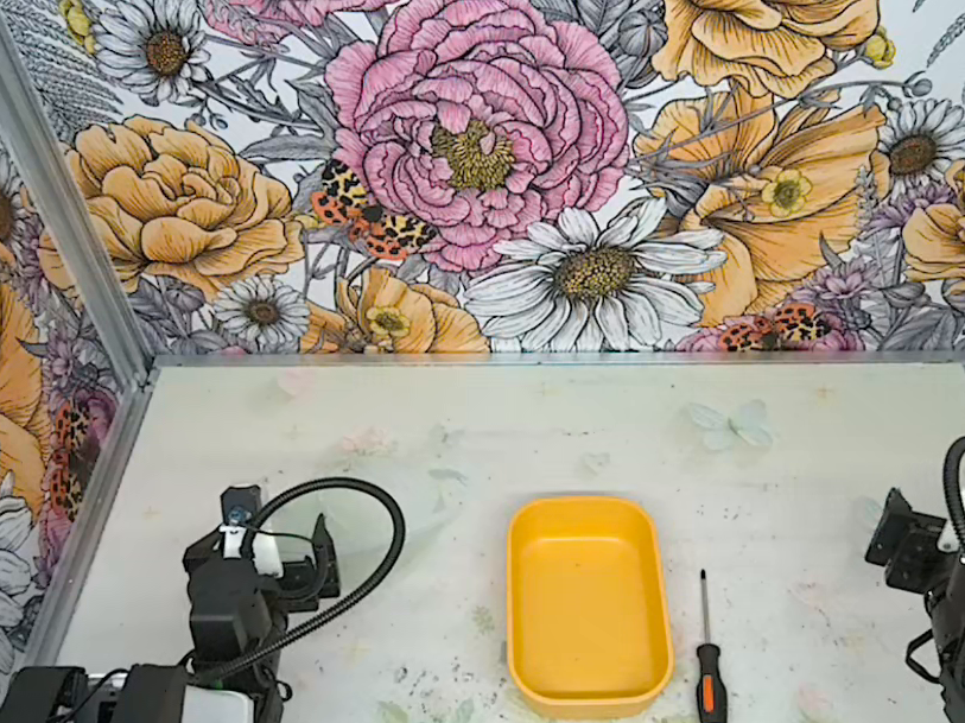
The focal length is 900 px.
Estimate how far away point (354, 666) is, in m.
0.955
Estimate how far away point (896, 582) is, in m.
0.788
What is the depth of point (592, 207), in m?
1.093
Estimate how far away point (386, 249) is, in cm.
114.5
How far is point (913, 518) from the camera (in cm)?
77.4
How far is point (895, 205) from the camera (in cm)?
109.8
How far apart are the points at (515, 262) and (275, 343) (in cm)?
36.8
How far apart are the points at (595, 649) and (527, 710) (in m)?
0.094
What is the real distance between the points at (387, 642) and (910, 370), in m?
0.804
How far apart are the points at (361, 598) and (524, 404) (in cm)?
55.8
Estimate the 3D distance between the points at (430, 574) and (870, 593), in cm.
49.7
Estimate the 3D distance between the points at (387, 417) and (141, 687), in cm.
69.5
